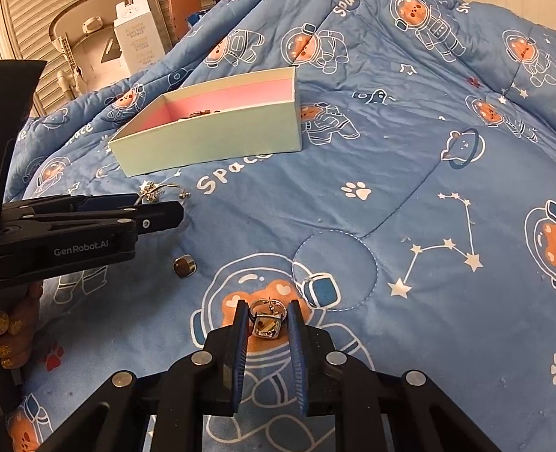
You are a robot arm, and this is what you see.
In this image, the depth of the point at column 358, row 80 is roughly 0.332 m.
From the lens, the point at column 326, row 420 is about 0.085 m away.
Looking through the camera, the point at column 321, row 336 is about 0.090 m away.
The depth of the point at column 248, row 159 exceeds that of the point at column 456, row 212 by 0.077 m.
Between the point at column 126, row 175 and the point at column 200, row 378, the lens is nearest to the point at column 200, row 378.
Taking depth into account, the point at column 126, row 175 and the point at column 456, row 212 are 0.316 m apart.
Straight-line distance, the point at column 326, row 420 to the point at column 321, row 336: 0.040 m.
